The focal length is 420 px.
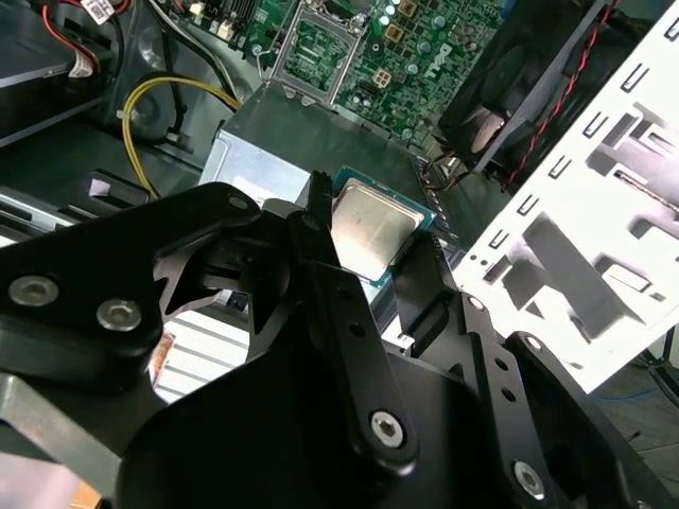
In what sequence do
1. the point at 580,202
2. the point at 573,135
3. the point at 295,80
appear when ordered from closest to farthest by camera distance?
the point at 573,135, the point at 295,80, the point at 580,202

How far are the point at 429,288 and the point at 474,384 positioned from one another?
0.153ft

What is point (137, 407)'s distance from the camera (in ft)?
0.212

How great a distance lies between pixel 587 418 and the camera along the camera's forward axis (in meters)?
0.091

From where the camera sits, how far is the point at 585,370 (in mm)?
509

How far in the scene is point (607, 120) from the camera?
7.08 inches

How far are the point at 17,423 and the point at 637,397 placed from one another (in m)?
2.347

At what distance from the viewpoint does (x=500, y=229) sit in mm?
210

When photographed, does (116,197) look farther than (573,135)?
Yes

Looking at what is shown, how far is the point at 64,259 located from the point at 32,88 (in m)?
0.235

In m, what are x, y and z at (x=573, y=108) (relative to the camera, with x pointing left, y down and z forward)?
(-0.106, -0.065, 0.187)

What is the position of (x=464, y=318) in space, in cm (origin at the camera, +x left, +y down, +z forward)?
(-3.3, 1.7, 10.8)

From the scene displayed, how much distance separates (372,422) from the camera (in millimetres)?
63

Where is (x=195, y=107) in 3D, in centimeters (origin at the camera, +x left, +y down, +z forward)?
(11.6, -11.9, 34.2)

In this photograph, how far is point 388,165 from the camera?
11.56 inches

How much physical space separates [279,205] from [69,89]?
0.241 m

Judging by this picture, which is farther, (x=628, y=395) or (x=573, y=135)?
(x=628, y=395)

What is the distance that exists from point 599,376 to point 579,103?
0.451 meters

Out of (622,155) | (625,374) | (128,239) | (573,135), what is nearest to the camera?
(128,239)

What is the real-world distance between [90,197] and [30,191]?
6.4cm

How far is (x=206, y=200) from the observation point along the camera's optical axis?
101 mm

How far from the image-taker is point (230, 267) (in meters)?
0.107

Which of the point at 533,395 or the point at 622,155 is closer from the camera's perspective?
the point at 533,395
